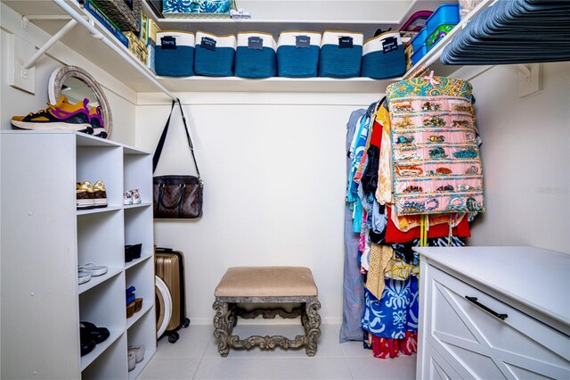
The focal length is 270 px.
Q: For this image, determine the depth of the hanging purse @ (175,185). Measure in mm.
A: From the viewpoint of this photo, the hanging purse @ (175,185) is 1605 mm away.
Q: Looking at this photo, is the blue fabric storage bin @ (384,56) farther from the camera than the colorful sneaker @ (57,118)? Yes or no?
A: yes
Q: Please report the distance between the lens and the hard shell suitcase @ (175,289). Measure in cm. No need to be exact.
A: The z-distance from the camera to the hard shell suitcase @ (175,289) is 159 cm.
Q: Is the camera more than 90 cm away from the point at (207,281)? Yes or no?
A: yes
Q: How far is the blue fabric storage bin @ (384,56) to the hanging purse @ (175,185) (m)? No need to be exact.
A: Straight-line distance, the blue fabric storage bin @ (384,56) to the hanging purse @ (175,185): 1.37 m.
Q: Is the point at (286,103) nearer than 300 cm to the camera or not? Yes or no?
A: yes
